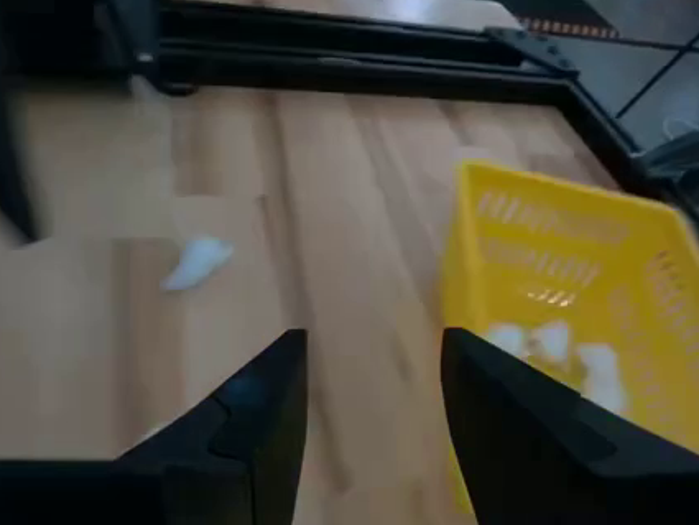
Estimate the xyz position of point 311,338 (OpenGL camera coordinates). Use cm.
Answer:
(-1.7, -3.3, -23.1)

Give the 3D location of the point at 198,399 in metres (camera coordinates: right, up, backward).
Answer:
(-0.058, -0.052, -0.201)

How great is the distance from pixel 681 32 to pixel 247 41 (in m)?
3.516

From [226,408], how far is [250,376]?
0.44 inches

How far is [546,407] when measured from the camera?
72 millimetres

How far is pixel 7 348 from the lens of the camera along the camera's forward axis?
19.4 centimetres

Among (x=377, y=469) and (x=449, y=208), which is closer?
(x=377, y=469)

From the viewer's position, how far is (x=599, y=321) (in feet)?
0.885

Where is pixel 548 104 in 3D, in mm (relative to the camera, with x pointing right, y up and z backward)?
(153, 122, -419)

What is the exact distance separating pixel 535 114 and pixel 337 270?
238 millimetres

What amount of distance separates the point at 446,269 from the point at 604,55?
9.385ft

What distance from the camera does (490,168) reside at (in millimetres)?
244

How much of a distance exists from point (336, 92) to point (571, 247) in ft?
0.610

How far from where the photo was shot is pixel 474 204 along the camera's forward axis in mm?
253

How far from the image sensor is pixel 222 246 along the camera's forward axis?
0.252 meters

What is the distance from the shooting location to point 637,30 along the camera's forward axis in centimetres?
293.1

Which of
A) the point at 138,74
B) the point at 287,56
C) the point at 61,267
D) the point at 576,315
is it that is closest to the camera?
the point at 61,267

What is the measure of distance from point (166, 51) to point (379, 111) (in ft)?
0.460

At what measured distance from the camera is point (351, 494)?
0.192 metres

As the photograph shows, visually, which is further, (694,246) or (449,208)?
(449,208)

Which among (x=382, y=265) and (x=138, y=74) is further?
(x=138, y=74)

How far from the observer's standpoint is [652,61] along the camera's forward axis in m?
2.714

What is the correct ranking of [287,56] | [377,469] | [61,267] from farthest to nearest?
[287,56] > [61,267] > [377,469]
